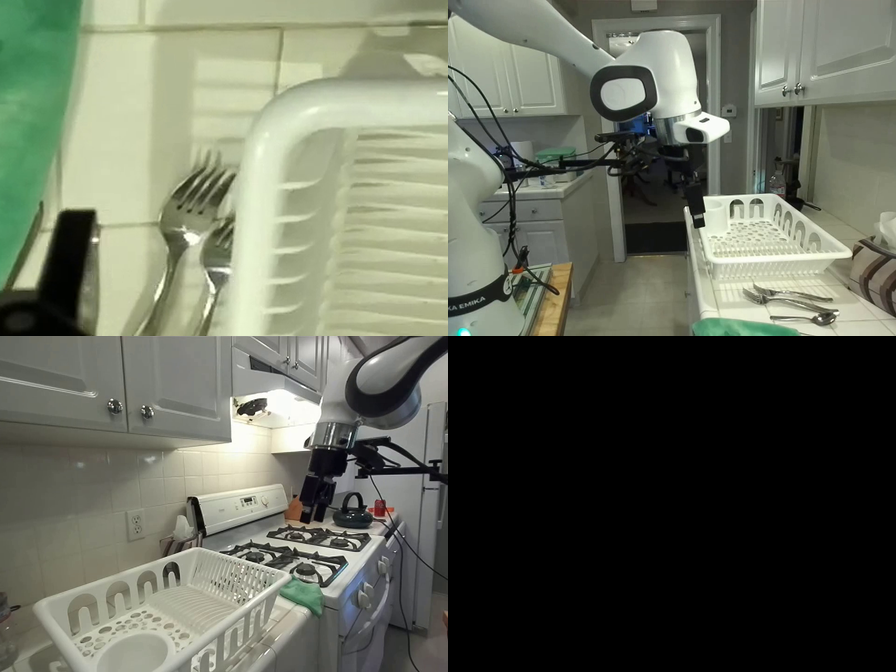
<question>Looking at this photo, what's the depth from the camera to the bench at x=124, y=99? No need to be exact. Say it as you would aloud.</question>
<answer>Forty centimetres</answer>
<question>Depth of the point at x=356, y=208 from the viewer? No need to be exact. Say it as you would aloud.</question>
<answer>Forty-five centimetres</answer>
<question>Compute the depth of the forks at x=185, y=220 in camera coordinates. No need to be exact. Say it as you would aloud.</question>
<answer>Forty-four centimetres</answer>
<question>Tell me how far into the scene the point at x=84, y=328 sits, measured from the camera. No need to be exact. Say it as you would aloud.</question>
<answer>Twelve centimetres</answer>
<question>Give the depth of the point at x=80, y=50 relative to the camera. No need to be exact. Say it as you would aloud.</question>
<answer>Thirty-eight centimetres</answer>
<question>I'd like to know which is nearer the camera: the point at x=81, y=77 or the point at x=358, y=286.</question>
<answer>The point at x=81, y=77</answer>
